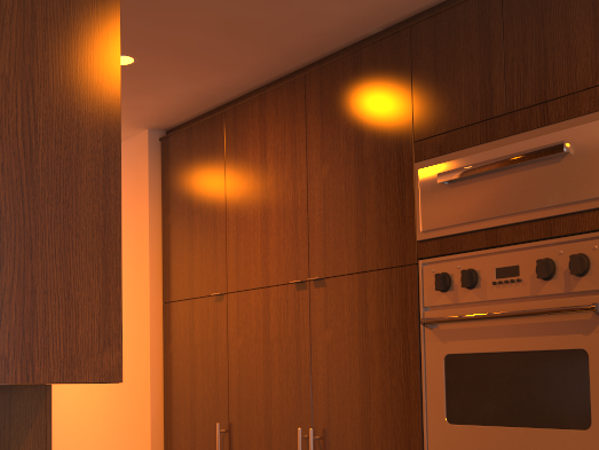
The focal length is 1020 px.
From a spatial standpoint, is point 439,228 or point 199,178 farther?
point 199,178

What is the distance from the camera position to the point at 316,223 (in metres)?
3.83

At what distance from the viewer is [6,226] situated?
213 centimetres

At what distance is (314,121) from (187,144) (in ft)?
3.25

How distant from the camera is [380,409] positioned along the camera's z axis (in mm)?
3456

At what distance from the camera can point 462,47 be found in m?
3.28

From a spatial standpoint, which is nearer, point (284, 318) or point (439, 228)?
point (439, 228)

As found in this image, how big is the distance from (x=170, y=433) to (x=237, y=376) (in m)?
0.66

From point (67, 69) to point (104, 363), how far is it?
66 cm

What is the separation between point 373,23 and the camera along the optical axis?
3594 mm

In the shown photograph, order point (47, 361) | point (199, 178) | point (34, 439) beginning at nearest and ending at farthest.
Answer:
point (47, 361)
point (34, 439)
point (199, 178)

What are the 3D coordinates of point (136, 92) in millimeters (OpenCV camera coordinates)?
(-686, -559, 4285)

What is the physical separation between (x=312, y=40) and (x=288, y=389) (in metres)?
1.31

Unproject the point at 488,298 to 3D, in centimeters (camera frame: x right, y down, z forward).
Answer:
(56, 22, 309)

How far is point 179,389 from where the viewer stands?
461cm

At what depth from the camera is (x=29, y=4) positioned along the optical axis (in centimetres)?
223

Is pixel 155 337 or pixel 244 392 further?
pixel 155 337

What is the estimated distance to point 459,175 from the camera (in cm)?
319

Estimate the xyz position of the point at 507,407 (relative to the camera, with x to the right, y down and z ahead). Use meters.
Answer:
(0.60, 0.53, 2.99)

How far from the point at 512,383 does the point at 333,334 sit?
0.86 meters

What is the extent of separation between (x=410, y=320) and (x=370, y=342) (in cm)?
22

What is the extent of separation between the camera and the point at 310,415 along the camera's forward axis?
377 cm

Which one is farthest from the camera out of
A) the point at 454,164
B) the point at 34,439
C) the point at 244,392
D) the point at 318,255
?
the point at 244,392
